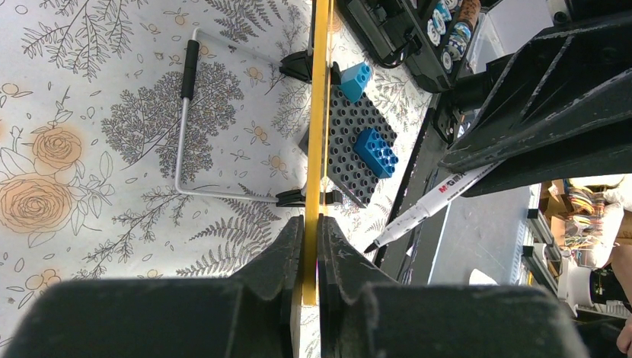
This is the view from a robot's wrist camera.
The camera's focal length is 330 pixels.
(1) Which of the point at 291,46 and the point at 219,273 is at the greater distance from the camera? Format: JSON
Solution: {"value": "point at 291,46"}
(2) Compute the depth of the point at 610,145 in camera coordinates. (Unit: cm) Format: JSON
Solution: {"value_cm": 13.0}
(3) Identify the one closer to the camera: the point at 235,113 or the point at 295,30. Format: JSON
Solution: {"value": "point at 235,113"}
(4) What's the depth of the point at 488,278 in this frame in cm? Format: JSON
Solution: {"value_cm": 65.9}
(5) What's the depth to the point at 276,75 in cm? Format: JSON
Solution: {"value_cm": 35.6}
